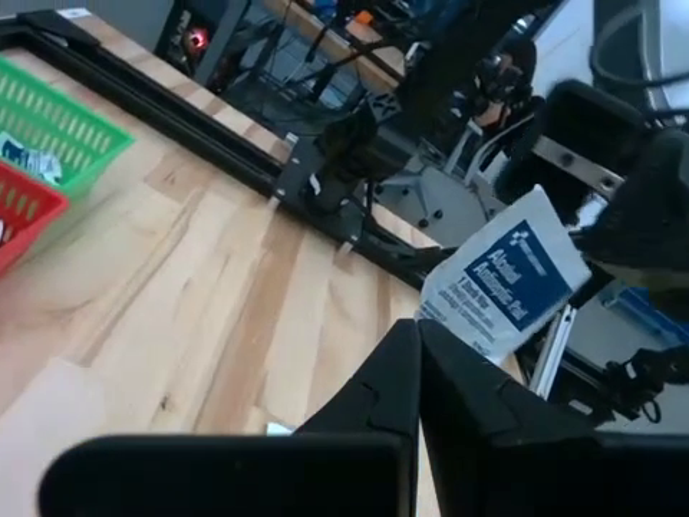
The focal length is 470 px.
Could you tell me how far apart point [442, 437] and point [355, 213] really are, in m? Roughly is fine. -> About 0.56 m
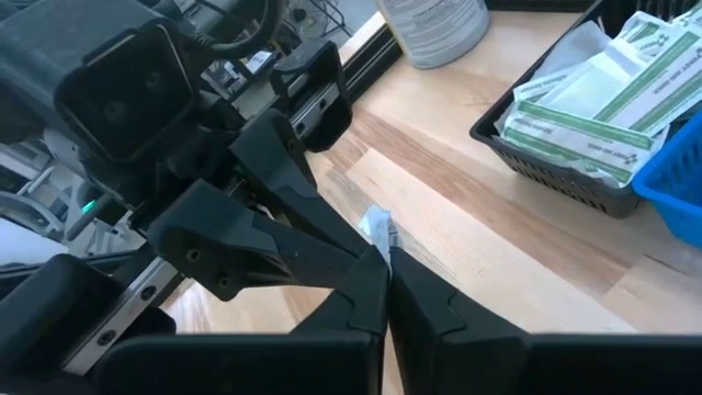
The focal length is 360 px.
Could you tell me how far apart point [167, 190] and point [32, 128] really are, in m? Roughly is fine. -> About 0.07 m
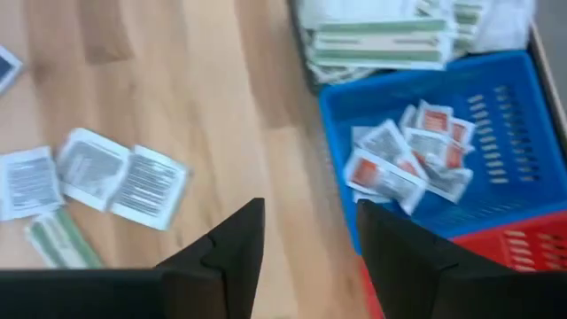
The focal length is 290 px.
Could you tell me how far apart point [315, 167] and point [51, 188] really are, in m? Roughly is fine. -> About 0.21 m
